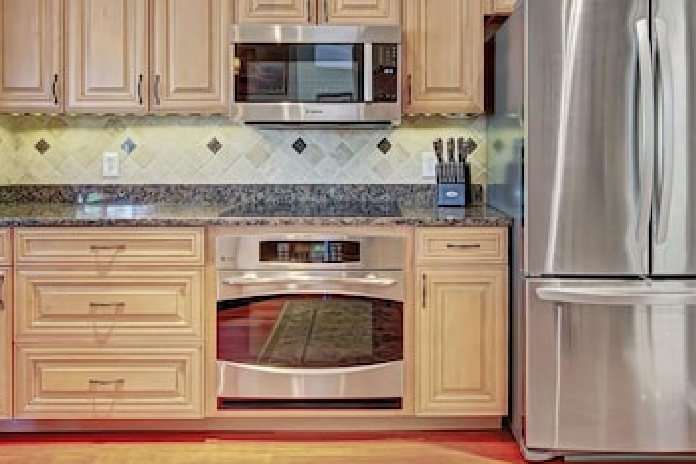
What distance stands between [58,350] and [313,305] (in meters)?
1.05

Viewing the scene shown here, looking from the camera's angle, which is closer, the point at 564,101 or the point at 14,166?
the point at 564,101

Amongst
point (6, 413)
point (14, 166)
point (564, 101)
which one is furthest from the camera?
point (14, 166)

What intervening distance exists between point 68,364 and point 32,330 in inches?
7.8

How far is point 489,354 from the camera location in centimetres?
292

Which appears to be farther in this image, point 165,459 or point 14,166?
point 14,166

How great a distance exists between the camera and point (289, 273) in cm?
293

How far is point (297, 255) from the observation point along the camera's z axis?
2.92 m

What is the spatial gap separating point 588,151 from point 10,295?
2.36 metres

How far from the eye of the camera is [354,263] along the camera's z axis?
2.92 meters

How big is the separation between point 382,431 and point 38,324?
1481mm

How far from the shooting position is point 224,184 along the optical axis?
3.59 meters

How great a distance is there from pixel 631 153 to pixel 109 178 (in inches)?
97.5

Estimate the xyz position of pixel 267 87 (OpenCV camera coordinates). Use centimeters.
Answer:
(-35, -64, 309)

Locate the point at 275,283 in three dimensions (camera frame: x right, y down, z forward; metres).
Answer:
(-0.29, 0.20, 2.93)

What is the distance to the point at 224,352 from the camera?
118 inches

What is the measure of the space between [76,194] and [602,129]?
99.8 inches

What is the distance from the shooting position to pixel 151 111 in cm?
326

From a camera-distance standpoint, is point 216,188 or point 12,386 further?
point 216,188

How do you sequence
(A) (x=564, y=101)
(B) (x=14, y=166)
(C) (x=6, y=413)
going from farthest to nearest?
1. (B) (x=14, y=166)
2. (C) (x=6, y=413)
3. (A) (x=564, y=101)

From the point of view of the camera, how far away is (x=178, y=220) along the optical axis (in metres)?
2.91

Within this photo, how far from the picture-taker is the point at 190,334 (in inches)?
117

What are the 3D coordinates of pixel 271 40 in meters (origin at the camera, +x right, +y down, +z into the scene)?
(-0.33, -0.85, 3.07)
